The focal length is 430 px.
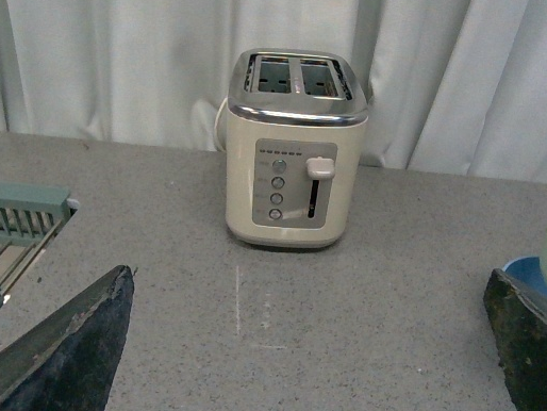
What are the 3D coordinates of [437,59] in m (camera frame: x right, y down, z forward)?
(0.243, -0.217, 0.629)

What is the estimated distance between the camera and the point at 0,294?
47.6 cm

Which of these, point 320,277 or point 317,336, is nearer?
point 317,336

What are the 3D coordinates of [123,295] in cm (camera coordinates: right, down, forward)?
(-3.3, 2.0, 9.2)

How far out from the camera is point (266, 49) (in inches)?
24.13

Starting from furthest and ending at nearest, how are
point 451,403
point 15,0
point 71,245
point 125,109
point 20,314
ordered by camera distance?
point 125,109 > point 15,0 > point 71,245 > point 20,314 > point 451,403

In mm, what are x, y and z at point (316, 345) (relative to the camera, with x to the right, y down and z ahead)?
(42, 136, 412)

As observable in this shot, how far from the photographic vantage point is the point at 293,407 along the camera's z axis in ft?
1.175

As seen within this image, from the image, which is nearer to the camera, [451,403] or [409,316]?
[451,403]

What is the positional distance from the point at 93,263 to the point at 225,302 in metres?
0.165

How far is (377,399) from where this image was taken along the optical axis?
0.370 m

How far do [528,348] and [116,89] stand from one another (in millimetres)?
718

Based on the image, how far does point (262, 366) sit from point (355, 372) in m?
0.086

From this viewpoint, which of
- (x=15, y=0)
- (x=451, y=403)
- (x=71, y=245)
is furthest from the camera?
(x=15, y=0)

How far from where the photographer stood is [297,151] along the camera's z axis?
43.3cm

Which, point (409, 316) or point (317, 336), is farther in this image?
point (409, 316)

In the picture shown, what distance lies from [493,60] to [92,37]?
0.605 m

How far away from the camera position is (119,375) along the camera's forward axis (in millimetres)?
370

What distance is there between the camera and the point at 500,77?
636 mm

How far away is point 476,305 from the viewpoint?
47.4 cm

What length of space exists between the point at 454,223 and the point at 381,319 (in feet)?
0.775

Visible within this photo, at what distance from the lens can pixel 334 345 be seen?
413mm

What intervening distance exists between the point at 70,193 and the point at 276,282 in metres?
0.339
